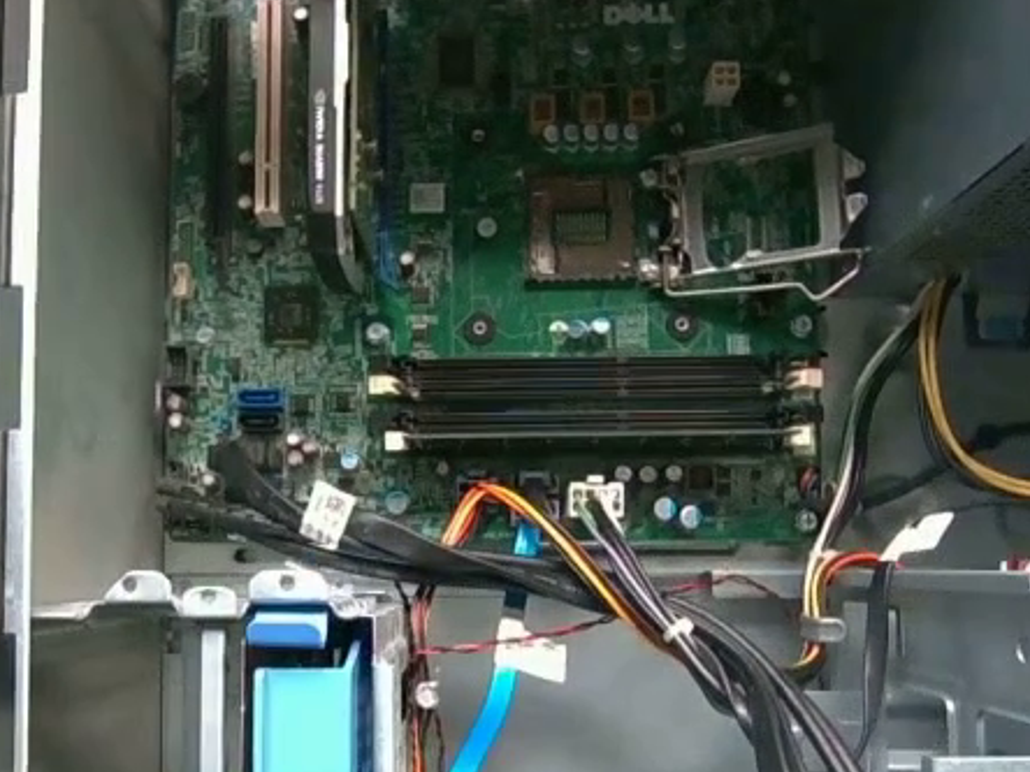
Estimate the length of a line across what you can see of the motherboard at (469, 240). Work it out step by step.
Physical span ≈ 25.0 cm
Edge pixels: (173, 231), (850, 252)
Span in the image = √((850 − 173)² + (252 − 231)²) = 677 px
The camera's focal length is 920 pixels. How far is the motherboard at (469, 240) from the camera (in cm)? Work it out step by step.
Depth = focal length × physical span / span in the image = 920 × 25.0 / 677 = 34.0 cm
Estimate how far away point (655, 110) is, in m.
0.348
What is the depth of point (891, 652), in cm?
28.1
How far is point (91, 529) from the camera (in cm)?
29.5
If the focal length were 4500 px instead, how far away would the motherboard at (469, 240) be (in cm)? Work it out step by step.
Depth = focal length × physical span / span in the image = 4500 × 25.0 / 677 = 166.2 cm
